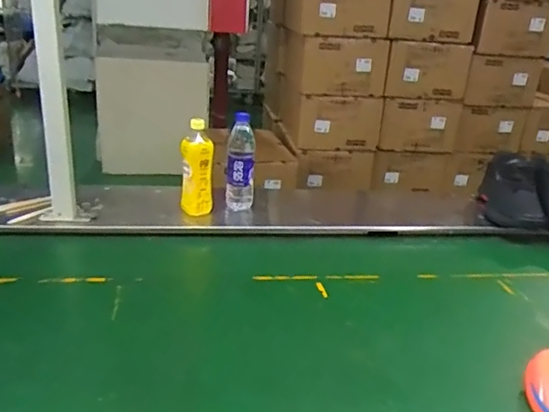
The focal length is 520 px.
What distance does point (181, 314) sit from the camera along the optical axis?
107.7 cm

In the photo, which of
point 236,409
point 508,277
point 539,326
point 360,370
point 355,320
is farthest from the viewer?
point 508,277

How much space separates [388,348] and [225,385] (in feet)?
0.887

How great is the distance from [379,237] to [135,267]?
0.570 m

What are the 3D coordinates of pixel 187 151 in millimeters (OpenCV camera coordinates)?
(-195, -121, 1159)

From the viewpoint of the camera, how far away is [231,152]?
1217 mm

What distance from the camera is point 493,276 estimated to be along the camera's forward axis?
1087mm

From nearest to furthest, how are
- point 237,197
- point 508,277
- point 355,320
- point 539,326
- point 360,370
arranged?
point 360,370 < point 355,320 < point 539,326 < point 508,277 < point 237,197

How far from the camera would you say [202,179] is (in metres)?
1.198

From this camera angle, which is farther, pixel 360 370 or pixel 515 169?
pixel 515 169

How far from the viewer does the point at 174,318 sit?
106.9cm

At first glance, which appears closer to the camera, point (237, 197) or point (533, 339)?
point (533, 339)

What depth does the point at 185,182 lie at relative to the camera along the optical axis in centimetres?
118.5

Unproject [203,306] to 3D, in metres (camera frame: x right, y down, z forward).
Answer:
(-0.151, 0.212, 1.097)

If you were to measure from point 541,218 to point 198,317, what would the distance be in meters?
0.849

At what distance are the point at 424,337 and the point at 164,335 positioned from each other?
0.512m

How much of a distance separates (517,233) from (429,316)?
1.604 feet

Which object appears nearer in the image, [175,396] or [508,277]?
[175,396]

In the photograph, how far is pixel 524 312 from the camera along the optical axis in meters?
1.004

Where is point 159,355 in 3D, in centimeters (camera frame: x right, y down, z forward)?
(-22.6, 29.2, 101.9)

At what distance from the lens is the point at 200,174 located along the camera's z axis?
3.889ft

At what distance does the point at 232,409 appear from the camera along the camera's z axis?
684 millimetres

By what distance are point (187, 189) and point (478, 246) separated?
2.379 ft
